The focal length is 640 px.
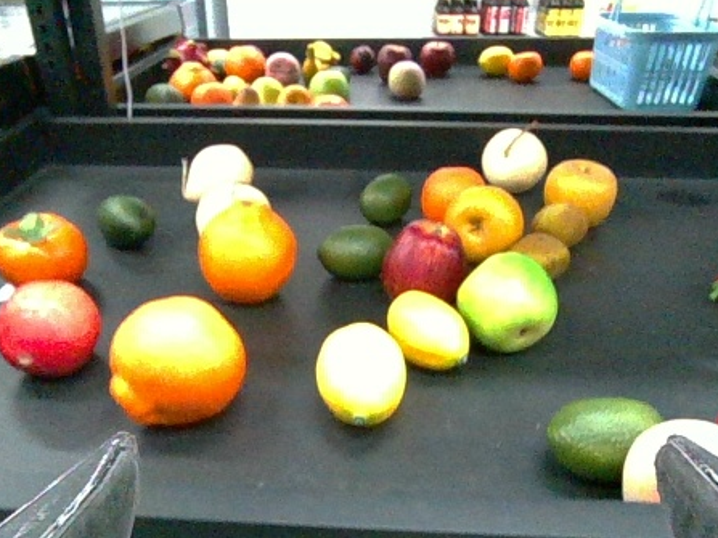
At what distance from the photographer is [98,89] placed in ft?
3.642

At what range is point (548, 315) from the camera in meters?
0.568

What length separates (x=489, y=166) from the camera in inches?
36.55

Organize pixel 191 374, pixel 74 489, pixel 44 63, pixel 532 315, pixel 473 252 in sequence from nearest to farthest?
pixel 74 489, pixel 191 374, pixel 532 315, pixel 473 252, pixel 44 63

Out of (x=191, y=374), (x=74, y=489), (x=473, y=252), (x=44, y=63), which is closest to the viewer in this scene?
(x=74, y=489)

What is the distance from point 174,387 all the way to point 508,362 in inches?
11.47

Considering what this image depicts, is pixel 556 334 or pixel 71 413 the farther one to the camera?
pixel 556 334

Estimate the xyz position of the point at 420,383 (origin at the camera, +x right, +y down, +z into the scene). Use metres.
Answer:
(0.051, 0.097, 0.538)

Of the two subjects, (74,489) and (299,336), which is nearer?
(74,489)

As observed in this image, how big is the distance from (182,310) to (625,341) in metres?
0.407

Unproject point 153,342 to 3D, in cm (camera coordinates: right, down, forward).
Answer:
(-14.6, 5.2, 44.6)

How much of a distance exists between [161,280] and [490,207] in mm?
369

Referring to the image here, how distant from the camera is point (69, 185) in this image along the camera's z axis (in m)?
0.922

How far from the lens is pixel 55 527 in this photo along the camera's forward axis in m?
0.073

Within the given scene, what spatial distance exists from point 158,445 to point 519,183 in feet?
2.117

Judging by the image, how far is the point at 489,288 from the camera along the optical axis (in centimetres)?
56.9

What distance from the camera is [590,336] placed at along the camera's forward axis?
60.8cm

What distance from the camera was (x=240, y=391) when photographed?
0.523m

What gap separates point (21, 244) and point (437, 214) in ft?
1.529

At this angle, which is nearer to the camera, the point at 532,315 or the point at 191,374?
the point at 191,374

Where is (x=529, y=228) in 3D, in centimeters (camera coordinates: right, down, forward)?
(22.0, -5.1, 84.0)

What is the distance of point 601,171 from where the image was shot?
831 millimetres

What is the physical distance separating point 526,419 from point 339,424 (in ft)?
0.481
